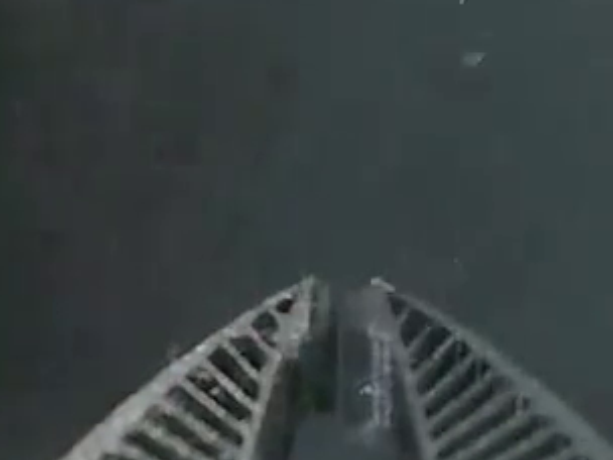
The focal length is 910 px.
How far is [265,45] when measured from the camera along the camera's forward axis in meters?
0.313

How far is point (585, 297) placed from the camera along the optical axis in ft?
0.981

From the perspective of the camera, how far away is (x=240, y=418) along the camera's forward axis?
0.110 meters

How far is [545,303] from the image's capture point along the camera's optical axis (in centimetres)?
29.6

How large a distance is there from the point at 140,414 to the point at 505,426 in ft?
0.133

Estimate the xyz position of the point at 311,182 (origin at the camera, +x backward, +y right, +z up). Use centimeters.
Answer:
(-29.8, 0.2, 1.5)

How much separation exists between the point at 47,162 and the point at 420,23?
0.448 ft

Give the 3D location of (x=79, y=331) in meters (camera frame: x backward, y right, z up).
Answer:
(-0.269, -0.063, -0.028)

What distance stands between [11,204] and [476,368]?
20.0 cm

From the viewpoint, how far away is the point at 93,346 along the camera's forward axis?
26.8 centimetres

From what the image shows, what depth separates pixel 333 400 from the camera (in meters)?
0.129

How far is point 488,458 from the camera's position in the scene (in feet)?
0.319

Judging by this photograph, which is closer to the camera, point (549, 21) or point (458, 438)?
point (458, 438)

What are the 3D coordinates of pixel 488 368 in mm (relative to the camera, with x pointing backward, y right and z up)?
(-110, 22, -17)

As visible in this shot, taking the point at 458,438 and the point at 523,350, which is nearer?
the point at 458,438

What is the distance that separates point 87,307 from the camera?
272 mm

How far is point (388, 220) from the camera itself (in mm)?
297

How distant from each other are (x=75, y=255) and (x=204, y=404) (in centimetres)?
17.8

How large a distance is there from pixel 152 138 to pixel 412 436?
20.6 cm
